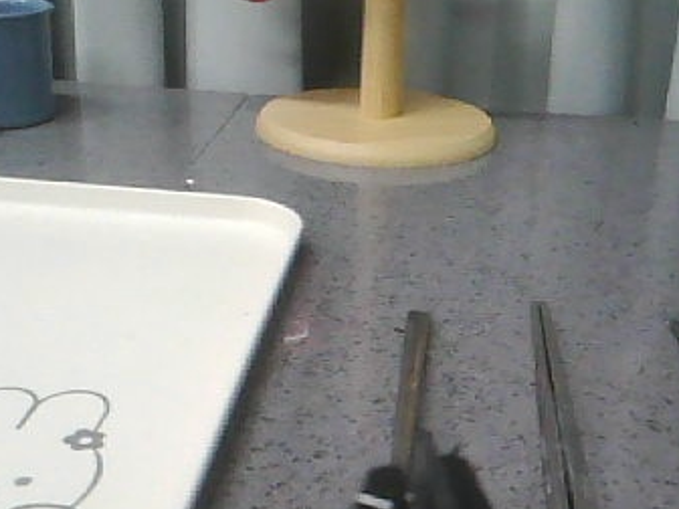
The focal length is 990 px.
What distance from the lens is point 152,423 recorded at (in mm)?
306

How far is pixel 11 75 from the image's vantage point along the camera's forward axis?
58.6cm

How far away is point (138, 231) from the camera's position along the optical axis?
1.478 feet

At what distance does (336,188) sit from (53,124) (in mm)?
196

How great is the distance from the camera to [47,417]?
30.9cm

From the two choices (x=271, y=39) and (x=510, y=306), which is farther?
(x=271, y=39)

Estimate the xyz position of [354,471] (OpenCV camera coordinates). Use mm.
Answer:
(4, 63, 287)

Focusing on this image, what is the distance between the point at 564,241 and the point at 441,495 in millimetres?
377

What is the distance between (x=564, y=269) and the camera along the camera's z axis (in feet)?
1.421

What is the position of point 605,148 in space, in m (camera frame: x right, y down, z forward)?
(0.167, -0.067, 0.617)

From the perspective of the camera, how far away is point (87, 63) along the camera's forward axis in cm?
71.2

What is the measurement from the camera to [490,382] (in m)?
0.338

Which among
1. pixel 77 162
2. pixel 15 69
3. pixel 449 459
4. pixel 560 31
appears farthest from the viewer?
pixel 560 31

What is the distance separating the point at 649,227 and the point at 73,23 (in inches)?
17.18

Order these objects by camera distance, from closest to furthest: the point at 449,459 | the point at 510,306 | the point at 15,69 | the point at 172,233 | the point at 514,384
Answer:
the point at 449,459, the point at 514,384, the point at 510,306, the point at 172,233, the point at 15,69

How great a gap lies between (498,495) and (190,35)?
50.6 centimetres

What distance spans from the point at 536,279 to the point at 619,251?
5.8 centimetres

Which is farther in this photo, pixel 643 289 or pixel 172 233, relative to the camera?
pixel 172 233

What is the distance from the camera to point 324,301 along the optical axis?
394 mm

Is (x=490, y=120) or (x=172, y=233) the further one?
(x=490, y=120)

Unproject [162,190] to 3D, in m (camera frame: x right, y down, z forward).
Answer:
(-0.089, -0.032, 0.512)

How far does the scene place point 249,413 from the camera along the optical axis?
315mm

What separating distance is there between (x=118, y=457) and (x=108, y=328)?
3.27 inches
